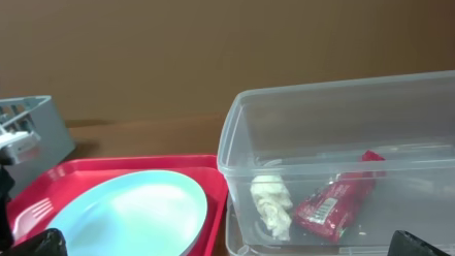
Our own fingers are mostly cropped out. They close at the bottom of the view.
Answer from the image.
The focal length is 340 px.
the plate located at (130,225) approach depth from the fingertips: 0.228 m
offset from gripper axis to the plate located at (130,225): left by 0.112 m, down by 0.196 m
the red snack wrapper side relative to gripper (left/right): right
